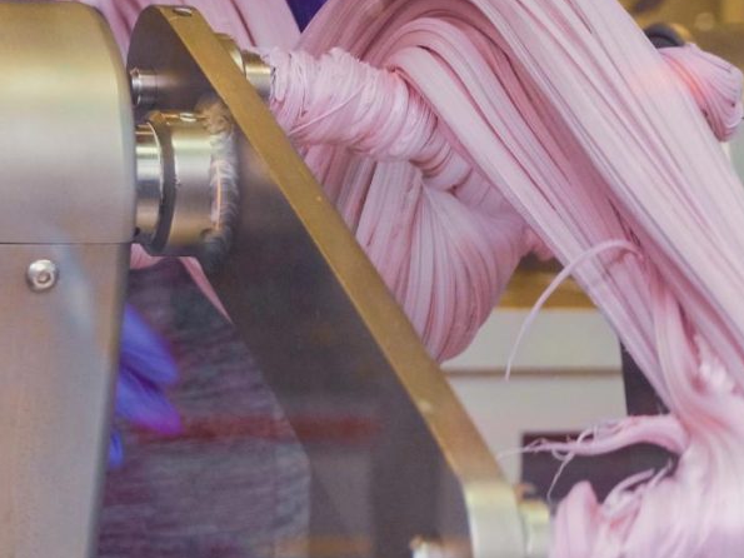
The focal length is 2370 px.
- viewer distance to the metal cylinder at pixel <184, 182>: 99 cm
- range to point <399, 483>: 85 cm
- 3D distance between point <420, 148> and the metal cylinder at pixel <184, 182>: 12 cm
